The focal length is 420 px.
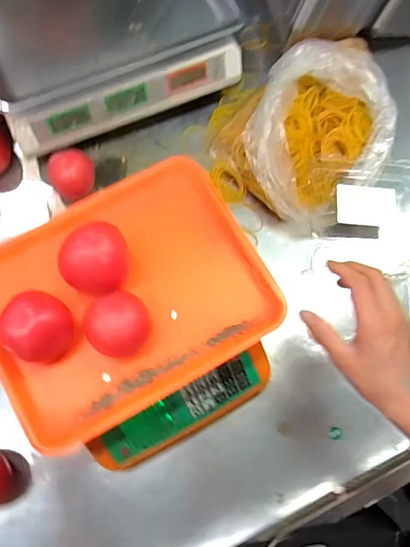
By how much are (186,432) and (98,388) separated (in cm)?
13.2

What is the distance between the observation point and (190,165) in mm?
499

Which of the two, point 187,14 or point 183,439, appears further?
point 187,14

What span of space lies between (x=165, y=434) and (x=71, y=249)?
9.37 inches

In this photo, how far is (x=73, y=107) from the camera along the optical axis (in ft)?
1.926

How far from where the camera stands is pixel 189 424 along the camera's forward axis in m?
0.491

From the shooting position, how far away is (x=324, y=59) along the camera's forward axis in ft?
2.093

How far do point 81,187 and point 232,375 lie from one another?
0.325 m

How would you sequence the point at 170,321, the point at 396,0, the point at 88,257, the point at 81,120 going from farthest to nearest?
the point at 396,0, the point at 81,120, the point at 170,321, the point at 88,257

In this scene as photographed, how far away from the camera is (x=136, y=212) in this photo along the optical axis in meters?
0.482

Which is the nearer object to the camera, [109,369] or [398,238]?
[109,369]

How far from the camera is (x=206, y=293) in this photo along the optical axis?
1.551 ft

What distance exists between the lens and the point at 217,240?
48.5 centimetres

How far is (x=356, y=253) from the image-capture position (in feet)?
2.084

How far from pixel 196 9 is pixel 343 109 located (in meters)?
0.245

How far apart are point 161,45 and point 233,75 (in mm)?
122

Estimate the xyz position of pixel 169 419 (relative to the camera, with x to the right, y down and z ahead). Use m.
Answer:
(-0.042, 0.172, 0.479)

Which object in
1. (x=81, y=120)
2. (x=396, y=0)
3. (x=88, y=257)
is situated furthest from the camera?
(x=396, y=0)

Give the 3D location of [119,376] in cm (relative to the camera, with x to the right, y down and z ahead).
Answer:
(-8.9, 10.8, 43.1)

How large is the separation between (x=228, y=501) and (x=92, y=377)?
245 mm

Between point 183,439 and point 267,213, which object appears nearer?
point 183,439

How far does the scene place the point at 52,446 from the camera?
391mm

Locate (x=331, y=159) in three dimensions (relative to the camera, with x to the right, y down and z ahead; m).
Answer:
(0.178, -0.157, 0.629)
